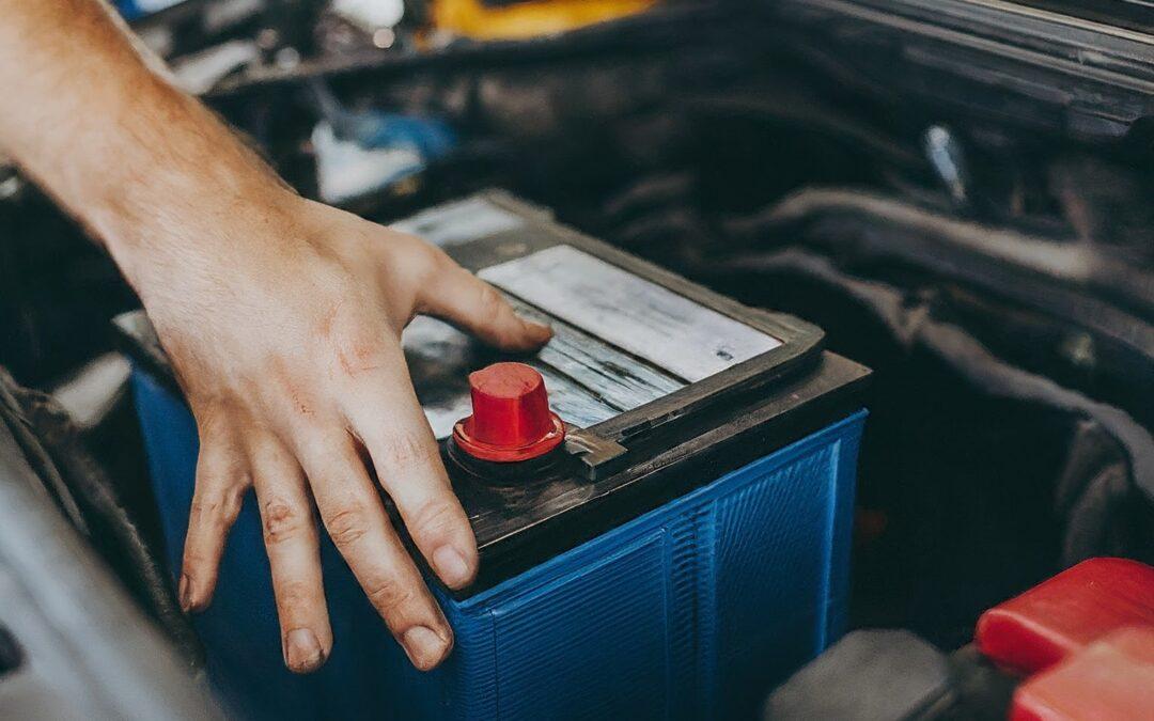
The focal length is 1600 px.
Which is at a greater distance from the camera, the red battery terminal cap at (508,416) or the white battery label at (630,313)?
the white battery label
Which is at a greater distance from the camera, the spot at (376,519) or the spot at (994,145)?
the spot at (994,145)
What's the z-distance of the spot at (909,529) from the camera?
approximately 77.2 centimeters
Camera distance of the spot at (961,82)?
approximately 68.7 centimeters
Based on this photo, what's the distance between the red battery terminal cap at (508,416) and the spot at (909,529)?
approximately 31.3 centimeters
